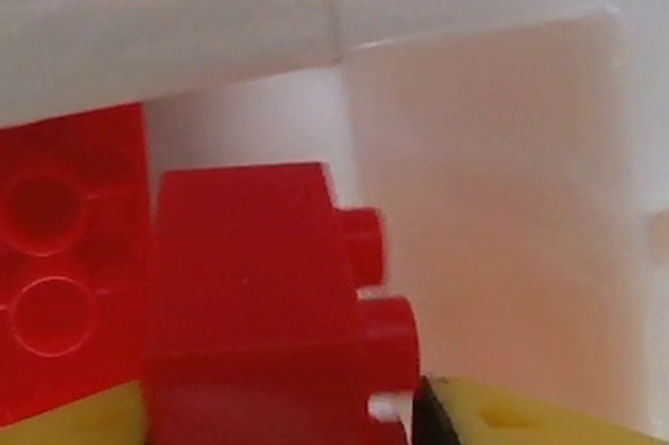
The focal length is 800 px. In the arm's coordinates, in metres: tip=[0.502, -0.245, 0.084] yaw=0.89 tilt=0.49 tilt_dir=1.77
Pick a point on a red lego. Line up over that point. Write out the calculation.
Red lego: at (251, 347)
Where the gripper would land: (303, 414)
Error right in the picture ≈ -0.011 m
Error up in the picture ≈ 0.017 m
Picture right, in the arm's axes = (cos(yaw), sin(yaw)) = (cos(0.89), sin(0.89)) = (0.629, 0.777)
Picture up, in the arm's axes = (-sin(yaw), cos(yaw)) = (-0.777, 0.629)
Move = error right × picture right + error up × picture up = -0.011 × (0.629, 0.777) + 0.017 × (-0.777, 0.629) = (-0.020, 0.002) m
Goal = tip + move = (0.502, -0.245) + (-0.020, 0.002) = (0.482, -0.243) m
Distance to move = √((-0.020)² + 0.002²) = 0.02010 m
Lined up to begin with (within 0.02 m)? 0.02010 ≥ 0.02, so no
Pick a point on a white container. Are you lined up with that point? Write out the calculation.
White container: at (56, 52)
Where the gripper would land: (303, 414)
Error right in the picture ≈ -0.026 m
Error up in the picture ≈ 0.043 m
Picture right, in the arm's axes = (cos(yaw), sin(yaw)) = (cos(0.89), sin(0.89)) = (0.629, 0.777)
Picture up, in the arm's axes = (-sin(yaw), cos(yaw)) = (-0.777, 0.629)
Move = error right × picture right + error up × picture up = -0.026 × (0.629, 0.777) + 0.043 × (-0.777, 0.629) = (-0.050, 0.007) m
Goal = tip + move = (0.502, -0.245) + (-0.050, 0.007) = (0.452, -0.238) m
Distance to move = √((-0.050)² + 0.007²) = 0.050 m
Lined up (within 0.02 m)? 0.050 ≥ 0.02, so no
